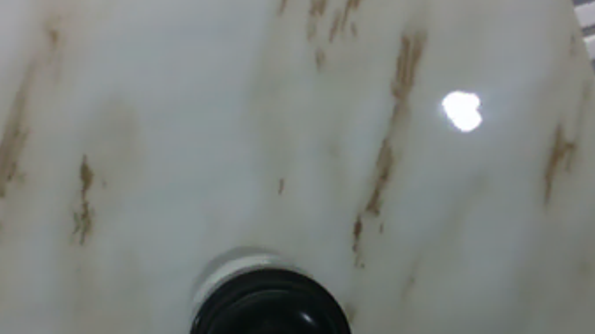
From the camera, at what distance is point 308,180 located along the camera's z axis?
0.425m

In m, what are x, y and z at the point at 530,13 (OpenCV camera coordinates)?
(0.128, -0.085, 0.442)

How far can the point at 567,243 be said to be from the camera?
0.442 meters

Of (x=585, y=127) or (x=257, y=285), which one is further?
(x=585, y=127)

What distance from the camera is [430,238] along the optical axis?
43.3 cm

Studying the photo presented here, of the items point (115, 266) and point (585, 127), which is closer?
point (115, 266)

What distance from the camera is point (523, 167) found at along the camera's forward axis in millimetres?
440

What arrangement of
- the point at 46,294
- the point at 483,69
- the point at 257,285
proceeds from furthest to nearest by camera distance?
the point at 483,69, the point at 46,294, the point at 257,285

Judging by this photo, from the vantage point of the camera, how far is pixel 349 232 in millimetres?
427

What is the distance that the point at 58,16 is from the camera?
409mm

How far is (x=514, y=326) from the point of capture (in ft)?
1.435

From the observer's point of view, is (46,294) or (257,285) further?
(46,294)

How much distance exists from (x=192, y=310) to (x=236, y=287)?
0.129 meters

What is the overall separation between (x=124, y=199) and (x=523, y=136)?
0.219 meters

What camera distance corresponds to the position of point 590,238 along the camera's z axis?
0.444 meters

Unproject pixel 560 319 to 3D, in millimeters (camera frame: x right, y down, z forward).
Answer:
(143, 83, 441)

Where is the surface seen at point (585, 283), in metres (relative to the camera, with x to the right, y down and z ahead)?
(0.157, 0.064, 0.443)

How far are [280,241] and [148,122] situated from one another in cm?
9.4

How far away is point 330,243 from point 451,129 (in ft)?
0.298

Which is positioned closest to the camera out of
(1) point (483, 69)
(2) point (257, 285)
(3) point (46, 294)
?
(2) point (257, 285)

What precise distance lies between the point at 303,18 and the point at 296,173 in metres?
0.083

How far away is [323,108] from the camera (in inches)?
16.77

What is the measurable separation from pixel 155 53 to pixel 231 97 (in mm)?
46
